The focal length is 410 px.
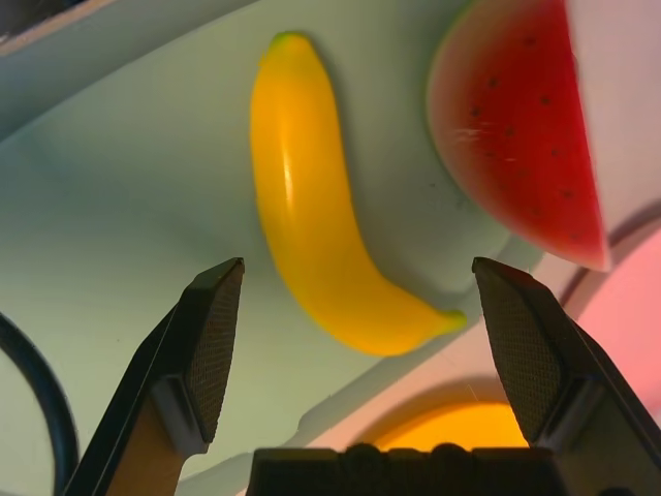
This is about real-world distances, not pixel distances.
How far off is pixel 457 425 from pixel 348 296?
0.124 m

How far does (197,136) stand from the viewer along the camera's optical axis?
0.154 meters

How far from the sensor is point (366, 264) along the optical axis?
7.30 inches

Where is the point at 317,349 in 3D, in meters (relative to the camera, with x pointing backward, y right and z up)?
(-0.206, -0.004, -0.052)

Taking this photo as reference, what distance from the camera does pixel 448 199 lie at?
0.648 feet

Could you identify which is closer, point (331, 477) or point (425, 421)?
point (331, 477)

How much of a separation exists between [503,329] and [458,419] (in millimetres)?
159

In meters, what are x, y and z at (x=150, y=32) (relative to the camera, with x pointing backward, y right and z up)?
(-0.137, -0.060, 0.073)

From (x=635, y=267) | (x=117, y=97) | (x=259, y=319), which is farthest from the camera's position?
(x=635, y=267)

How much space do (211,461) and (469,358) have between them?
15.7 centimetres

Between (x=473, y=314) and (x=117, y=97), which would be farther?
(x=473, y=314)

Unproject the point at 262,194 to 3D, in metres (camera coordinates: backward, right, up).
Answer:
(-0.165, -0.025, 0.021)

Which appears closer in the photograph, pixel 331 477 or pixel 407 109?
pixel 331 477

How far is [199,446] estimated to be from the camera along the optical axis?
90 millimetres

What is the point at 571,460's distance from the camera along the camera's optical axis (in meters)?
0.081

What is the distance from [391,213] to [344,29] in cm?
8.0

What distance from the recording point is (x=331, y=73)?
0.160m

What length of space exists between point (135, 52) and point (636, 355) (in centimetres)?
36.8

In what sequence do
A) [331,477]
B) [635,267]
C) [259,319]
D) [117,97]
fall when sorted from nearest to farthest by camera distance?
[331,477] → [117,97] → [259,319] → [635,267]

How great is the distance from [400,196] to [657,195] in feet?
0.584

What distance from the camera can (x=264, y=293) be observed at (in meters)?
0.186

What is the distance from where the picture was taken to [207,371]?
9.1 centimetres

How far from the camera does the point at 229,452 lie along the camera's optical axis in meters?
0.213
